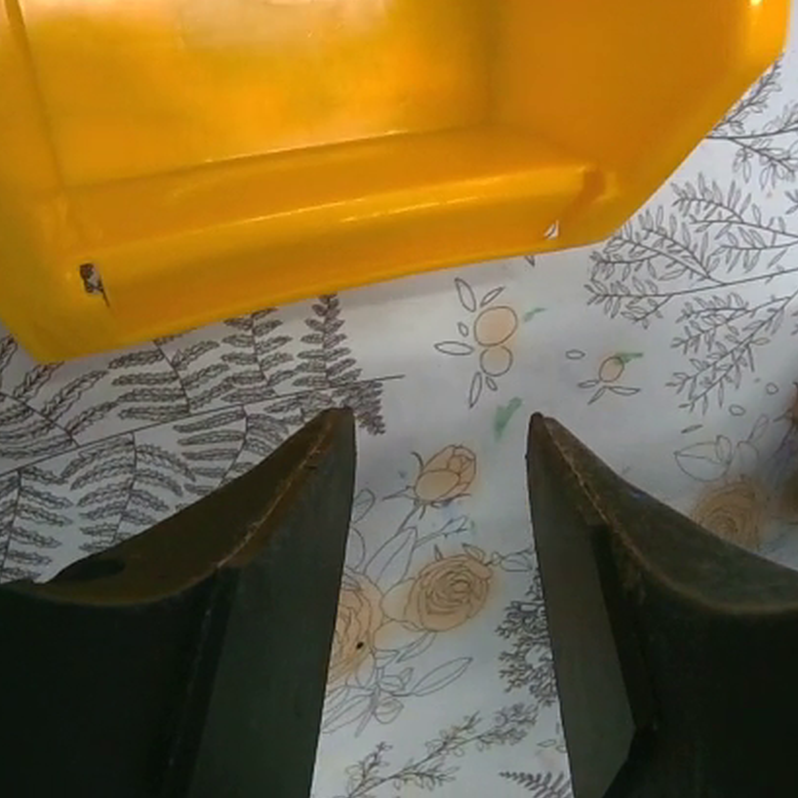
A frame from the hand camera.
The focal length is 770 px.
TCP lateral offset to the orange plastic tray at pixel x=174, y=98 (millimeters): left 54
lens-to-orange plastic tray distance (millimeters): 155
